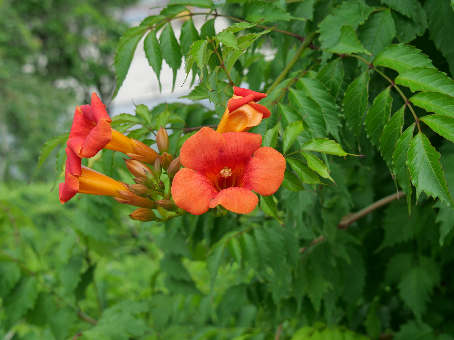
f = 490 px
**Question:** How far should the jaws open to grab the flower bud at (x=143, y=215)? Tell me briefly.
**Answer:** Close to 0.9cm.

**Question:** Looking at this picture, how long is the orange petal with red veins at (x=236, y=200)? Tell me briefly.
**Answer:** 2.3cm.

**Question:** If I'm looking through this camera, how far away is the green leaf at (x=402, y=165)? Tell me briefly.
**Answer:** It's about 29.6cm away.

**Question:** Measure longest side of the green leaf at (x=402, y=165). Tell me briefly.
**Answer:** Roughly 5.1cm.

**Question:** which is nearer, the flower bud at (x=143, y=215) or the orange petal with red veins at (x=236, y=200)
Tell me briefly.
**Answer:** the orange petal with red veins

